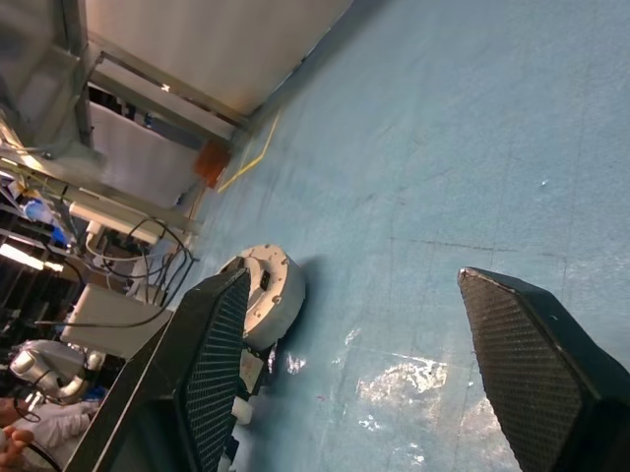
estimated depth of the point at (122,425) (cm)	5.7
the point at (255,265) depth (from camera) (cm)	30.9
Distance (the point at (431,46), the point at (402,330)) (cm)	22.8
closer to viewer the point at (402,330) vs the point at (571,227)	point at (571,227)
